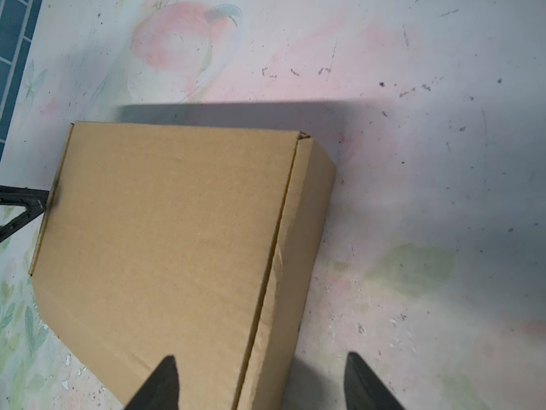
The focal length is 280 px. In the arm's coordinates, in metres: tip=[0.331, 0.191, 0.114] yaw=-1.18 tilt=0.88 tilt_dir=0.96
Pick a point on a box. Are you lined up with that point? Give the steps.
Box: at (179, 241)
Where the gripper would land if lowered straight down: (340, 328)
Offset right in the picture: about -0.087 m
Offset up in the picture: about 0.052 m
Picture right, in the arm's axes = (cos(yaw), sin(yaw)) = (cos(-1.18), sin(-1.18)) = (0.381, -0.925)
Picture up, in the arm's axes = (-sin(yaw), cos(yaw)) = (0.925, 0.381)
Move = offset right * picture right + offset up * picture up = -0.087 * (0.381, -0.925) + 0.052 * (0.925, 0.381) = (0.015, 0.100) m
New position = tip + move = (0.331, 0.191) + (0.015, 0.100) = (0.346, 0.291) m
Distance to move = sqrt(0.015^2 + 0.100^2) = 0.101 m
Lined up (within 0.02 m)? 0.101 >= 0.02, so no
